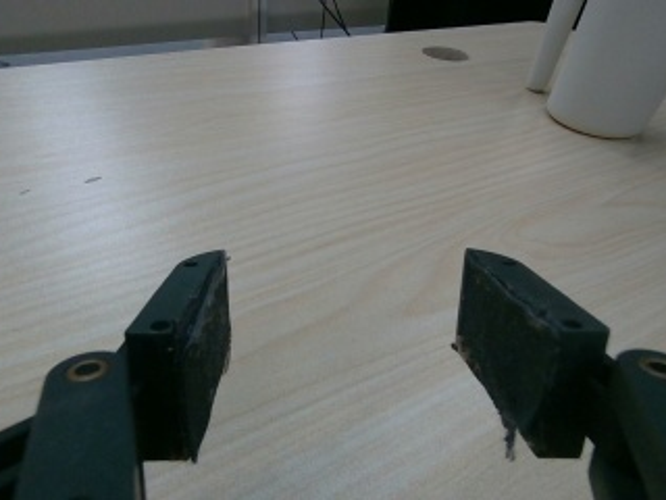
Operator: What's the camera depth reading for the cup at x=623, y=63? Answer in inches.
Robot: 11.9
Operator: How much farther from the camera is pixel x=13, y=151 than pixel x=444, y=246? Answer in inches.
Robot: 1.4
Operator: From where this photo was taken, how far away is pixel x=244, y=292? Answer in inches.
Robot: 7.3
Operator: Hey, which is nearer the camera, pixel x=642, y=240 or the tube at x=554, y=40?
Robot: pixel x=642, y=240
